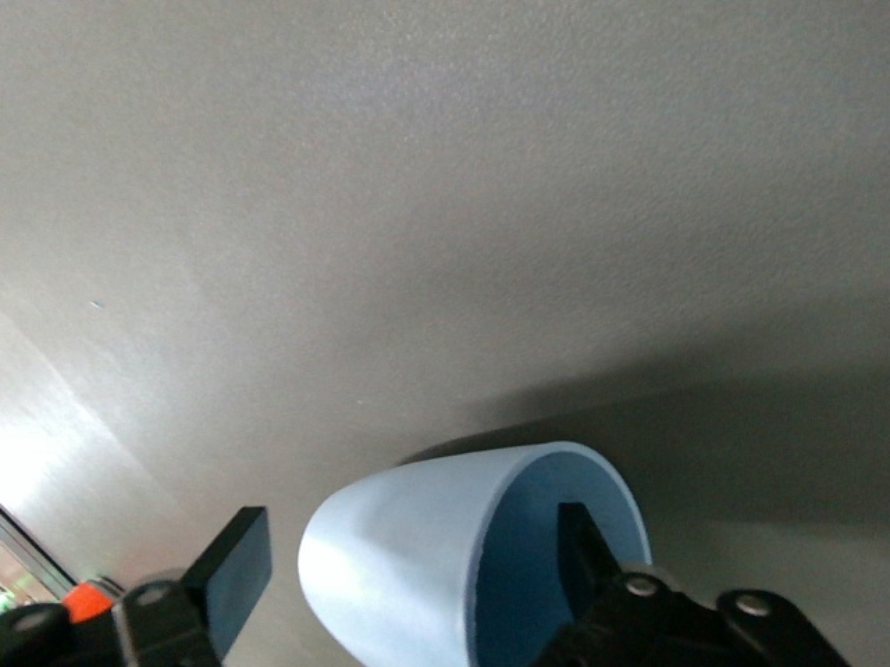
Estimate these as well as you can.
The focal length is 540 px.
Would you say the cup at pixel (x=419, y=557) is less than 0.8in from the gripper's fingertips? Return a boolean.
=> False
